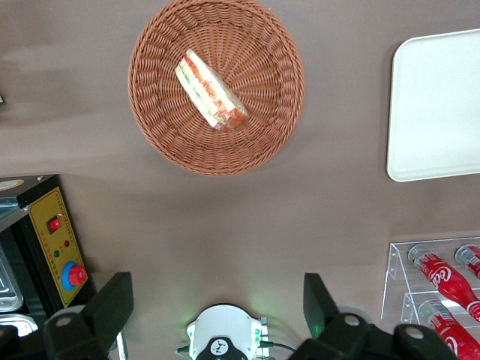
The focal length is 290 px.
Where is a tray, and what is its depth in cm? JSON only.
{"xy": [435, 105], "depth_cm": 54.0}
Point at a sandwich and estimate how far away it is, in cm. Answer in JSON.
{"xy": [211, 91], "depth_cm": 43.7}
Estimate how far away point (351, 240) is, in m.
0.649
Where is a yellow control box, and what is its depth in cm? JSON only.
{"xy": [58, 247], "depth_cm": 56.9}
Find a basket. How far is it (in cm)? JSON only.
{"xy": [161, 132], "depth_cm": 52.7}
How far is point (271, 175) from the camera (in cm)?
59.3
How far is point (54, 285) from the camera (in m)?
0.554
